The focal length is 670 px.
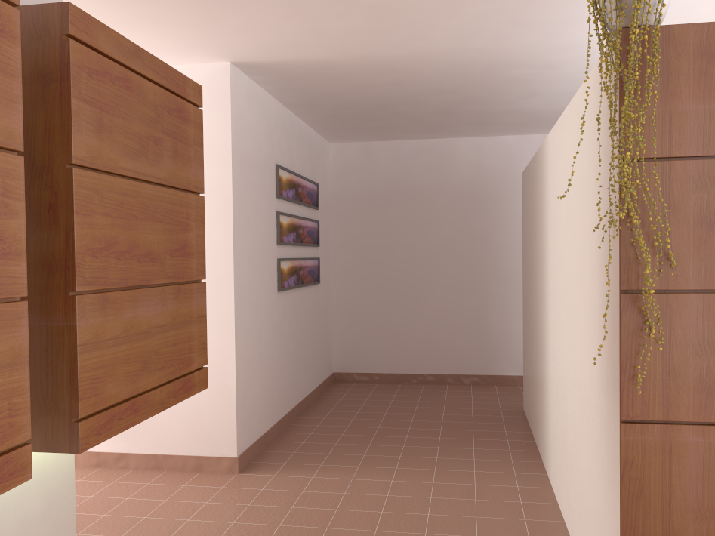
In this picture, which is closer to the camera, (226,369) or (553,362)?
(553,362)

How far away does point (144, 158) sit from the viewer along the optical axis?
2161 millimetres

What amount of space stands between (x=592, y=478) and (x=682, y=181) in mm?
1187

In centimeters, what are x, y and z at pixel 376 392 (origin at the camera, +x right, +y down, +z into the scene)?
(18, 120, 643)

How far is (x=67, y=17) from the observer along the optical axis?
1.76 metres

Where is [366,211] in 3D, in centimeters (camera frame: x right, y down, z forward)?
(9, -59, 694)

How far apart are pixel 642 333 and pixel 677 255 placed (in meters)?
0.26

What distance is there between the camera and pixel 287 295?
526 centimetres

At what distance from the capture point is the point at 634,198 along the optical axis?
202 centimetres

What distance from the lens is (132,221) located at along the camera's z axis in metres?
2.08

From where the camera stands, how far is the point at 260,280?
4.57 meters

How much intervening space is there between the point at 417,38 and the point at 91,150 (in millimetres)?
2283

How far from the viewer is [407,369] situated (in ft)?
22.7

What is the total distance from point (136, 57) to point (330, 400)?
14.6ft

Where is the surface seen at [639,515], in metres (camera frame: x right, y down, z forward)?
(0.87, 0.76, 2.06)

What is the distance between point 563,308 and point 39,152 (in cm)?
244

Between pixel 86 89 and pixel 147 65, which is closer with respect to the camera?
pixel 86 89

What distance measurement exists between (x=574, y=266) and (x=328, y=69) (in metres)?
2.12

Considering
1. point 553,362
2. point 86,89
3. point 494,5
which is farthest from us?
point 553,362

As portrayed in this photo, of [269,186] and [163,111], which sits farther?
[269,186]

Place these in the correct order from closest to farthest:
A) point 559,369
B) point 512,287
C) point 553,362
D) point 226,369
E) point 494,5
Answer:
point 494,5 < point 559,369 < point 553,362 < point 226,369 < point 512,287

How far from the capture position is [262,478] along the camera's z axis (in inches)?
157

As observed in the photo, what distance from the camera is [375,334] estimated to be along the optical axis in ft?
22.8
